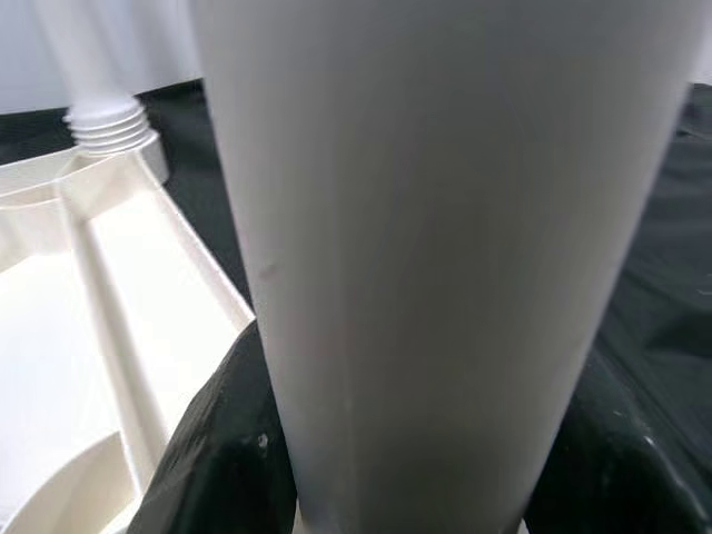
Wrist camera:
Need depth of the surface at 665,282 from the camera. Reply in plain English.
The surface at 665,282 lies at roughly 0.196 m from the camera.
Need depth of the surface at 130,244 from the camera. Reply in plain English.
The surface at 130,244 lies at roughly 0.259 m from the camera.
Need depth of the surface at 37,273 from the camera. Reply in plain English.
The surface at 37,273 lies at roughly 0.260 m from the camera.
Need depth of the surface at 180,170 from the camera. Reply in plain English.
The surface at 180,170 lies at roughly 0.340 m from the camera.
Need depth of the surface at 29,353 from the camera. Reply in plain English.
The surface at 29,353 lies at roughly 0.201 m from the camera.
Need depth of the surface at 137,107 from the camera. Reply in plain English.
The surface at 137,107 lies at roughly 0.342 m from the camera.
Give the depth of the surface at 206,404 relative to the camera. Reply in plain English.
The distance from the camera to the surface at 206,404 comes out to 0.062 m.
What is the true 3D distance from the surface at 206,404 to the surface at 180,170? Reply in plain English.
Between the surface at 206,404 and the surface at 180,170, the distance is 0.311 m.
